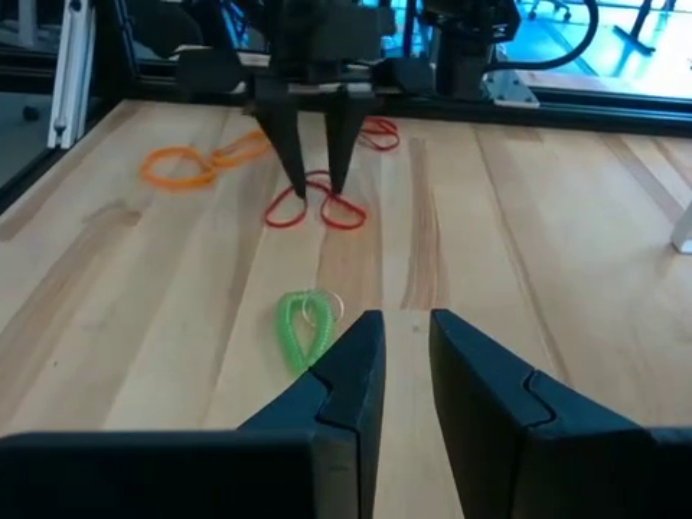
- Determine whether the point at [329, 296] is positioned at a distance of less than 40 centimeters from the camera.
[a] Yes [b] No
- a
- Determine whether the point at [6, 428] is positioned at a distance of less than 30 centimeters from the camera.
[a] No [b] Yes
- b
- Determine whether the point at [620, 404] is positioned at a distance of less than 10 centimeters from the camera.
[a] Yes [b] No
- b
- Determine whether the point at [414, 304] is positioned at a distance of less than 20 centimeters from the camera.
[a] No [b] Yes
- a
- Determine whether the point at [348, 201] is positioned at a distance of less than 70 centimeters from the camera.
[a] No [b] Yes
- b
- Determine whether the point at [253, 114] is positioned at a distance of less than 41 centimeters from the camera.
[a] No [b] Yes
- b
